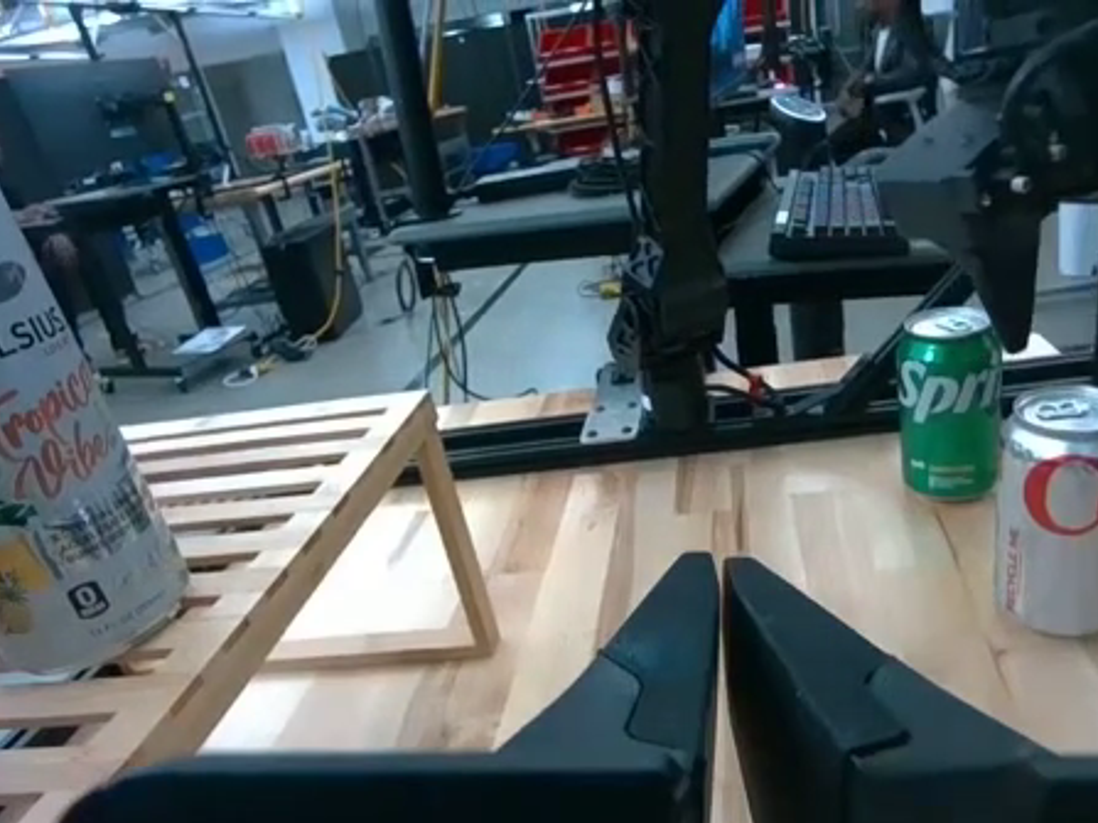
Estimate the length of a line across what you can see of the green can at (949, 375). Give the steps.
Actual size ~ 12.9 cm
Edges: (949, 308), (949, 499)
Size in pixels = 499 - 308 = 191 px
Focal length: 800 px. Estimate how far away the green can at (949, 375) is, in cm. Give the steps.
Distance from the camera = focal length * actual size / size in pixels = 800 * 12.9 / 191 = 54.0 cm
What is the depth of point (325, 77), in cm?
474.2
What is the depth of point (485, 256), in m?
1.079
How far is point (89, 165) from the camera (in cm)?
360.1
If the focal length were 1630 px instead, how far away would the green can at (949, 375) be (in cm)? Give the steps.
Distance from the camera = focal length * actual size / size in pixels = 1630 * 12.9 / 191 = 110.1 cm
